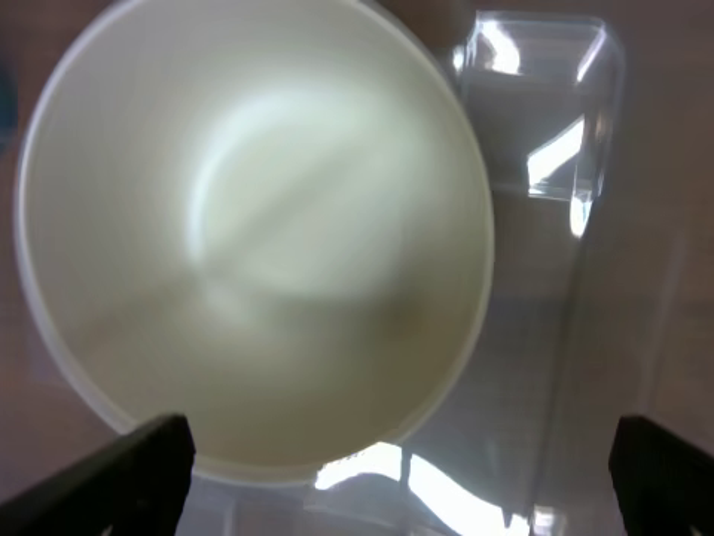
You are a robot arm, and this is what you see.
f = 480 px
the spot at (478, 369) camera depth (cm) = 24.5
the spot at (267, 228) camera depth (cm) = 22.7
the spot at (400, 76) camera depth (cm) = 14.9
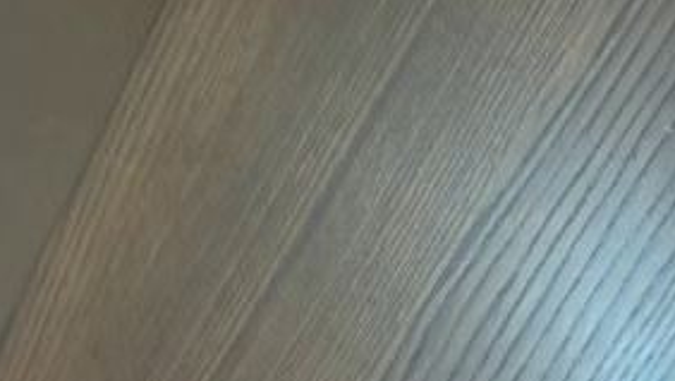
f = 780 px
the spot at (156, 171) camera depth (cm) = 50.7
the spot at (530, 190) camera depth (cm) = 38.2
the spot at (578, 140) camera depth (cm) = 37.2
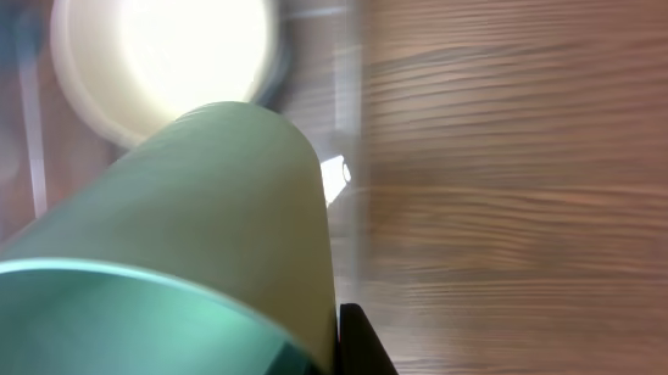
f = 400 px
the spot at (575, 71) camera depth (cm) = 32.1
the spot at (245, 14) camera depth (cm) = 32.4
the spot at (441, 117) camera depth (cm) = 34.5
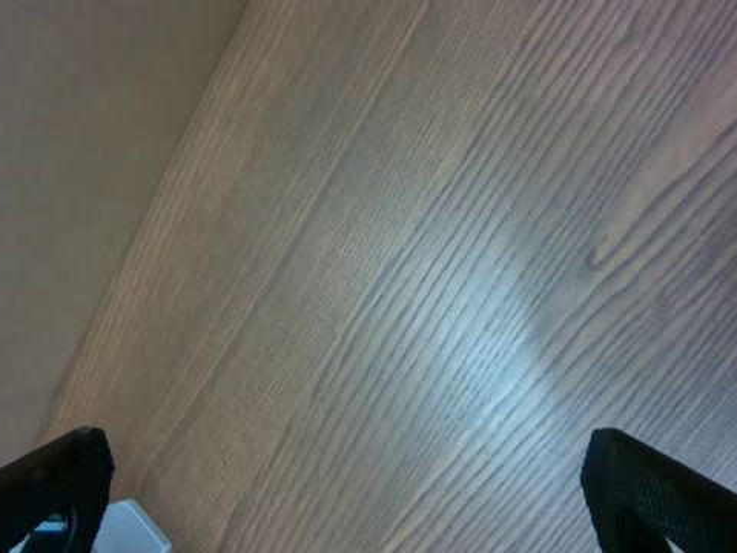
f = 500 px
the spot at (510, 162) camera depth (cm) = 36.8
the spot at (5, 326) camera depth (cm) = 44.3
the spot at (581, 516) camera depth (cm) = 34.5
